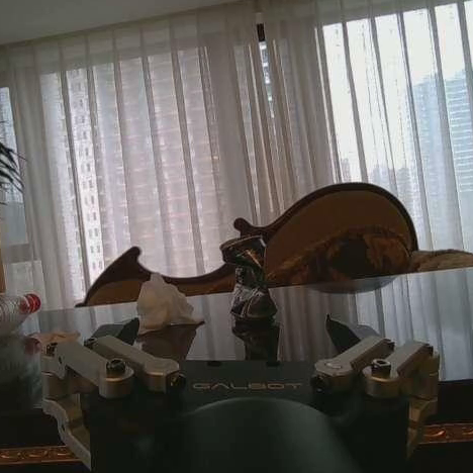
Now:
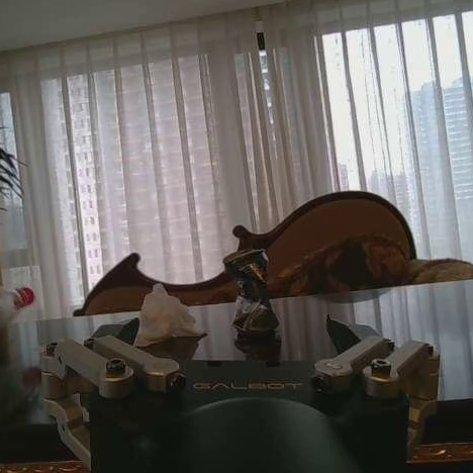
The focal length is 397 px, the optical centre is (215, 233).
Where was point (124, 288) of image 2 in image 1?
[125, 281]
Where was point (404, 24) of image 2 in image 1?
[406, 14]
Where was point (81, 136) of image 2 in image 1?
[81, 131]
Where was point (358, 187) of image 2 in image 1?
[359, 179]
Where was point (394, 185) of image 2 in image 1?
[396, 177]
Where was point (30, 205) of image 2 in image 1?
[31, 200]
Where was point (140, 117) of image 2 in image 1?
[140, 111]
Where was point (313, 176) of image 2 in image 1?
[314, 168]
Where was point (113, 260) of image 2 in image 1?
[115, 255]
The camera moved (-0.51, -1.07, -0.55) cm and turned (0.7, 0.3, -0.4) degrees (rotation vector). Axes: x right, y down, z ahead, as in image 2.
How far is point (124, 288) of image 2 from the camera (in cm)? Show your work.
Same point in image 1: (125, 281)
Lens distortion: small
With the camera's turn undone = (125, 281) rotated by (-0.7, -0.3, 0.4) degrees = (122, 285)
Parallax in y = 285 − 288 = -3 px, too small to triangulate
Depth by eye ≈ 196.2 cm
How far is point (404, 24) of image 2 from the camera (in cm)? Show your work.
Same point in image 1: (406, 14)
Lens distortion: small
With the camera's turn undone = (406, 14) rotated by (-0.7, -0.3, 0.4) degrees = (404, 22)
Parallax in y = 22 − 24 = -2 px, too small to triangulate
Depth by eye ≈ 244.9 cm
